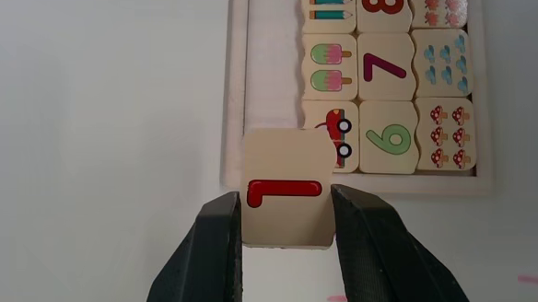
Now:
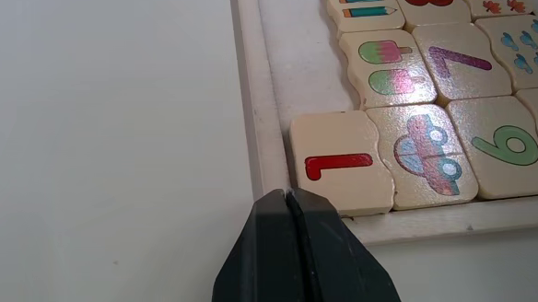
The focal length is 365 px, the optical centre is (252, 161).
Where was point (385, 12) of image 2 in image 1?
[342, 16]
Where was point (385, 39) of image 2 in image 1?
[334, 42]
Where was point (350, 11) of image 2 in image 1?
[315, 13]
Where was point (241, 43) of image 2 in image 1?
[230, 33]
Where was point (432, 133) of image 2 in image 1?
[342, 123]
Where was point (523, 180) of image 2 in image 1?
[390, 163]
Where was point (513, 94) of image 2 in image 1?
[412, 100]
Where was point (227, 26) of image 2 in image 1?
[222, 15]
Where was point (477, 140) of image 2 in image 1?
[370, 132]
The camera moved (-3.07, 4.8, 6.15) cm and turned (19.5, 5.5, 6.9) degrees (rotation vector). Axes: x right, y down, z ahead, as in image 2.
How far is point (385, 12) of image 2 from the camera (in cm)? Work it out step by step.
In image 1: (342, 16)
Lens distortion: small
Corrected for the turn = (342, 16) rotated by (-19.5, -5.5, -6.9) degrees = (291, 142)
Parallax in y = 142 - 12 = 130 px
Pixels from centre = 142 - 161 = -19 px
Depth = (focal length × move down - pixels from centre × move ahead) / parallax = (365 × 4.8 - (-19) × 6.15) / 130 = (1752 - (-116.85)) / 130 = 1868.85 / 130 = 14.4 cm
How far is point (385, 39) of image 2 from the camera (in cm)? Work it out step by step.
In image 1: (334, 42)
Lens distortion: small
Corrected for the turn = (334, 42) rotated by (-19.5, -5.5, -6.9) degrees = (288, 165)
Parallax in y = 165 - 39 = 126 px
Pixels from centre = 165 - 161 = 4 px
Depth = (focal length × move down - pixels from centre × move ahead) / parallax = (365 × 4.8 - 4 × 6.15) / 126 = (1752 - 24.6) / 126 = 1727.4 / 126 = 13.7 cm
